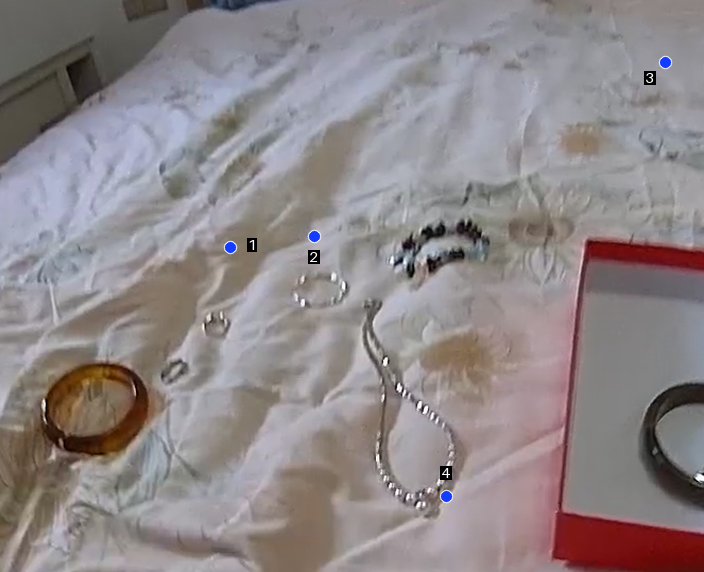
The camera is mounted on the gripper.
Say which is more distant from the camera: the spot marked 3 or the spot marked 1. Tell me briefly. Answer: The spot marked 3, by depth.
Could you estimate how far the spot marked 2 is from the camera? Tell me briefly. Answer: Roughly 22.0in from the viewpoint.
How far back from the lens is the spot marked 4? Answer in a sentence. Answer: The camera is 12.1in from the spot marked 4.
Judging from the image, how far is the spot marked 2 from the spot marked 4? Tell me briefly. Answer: Roughly 11.8in.
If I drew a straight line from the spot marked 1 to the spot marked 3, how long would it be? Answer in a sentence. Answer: The distance is about 29.6in.
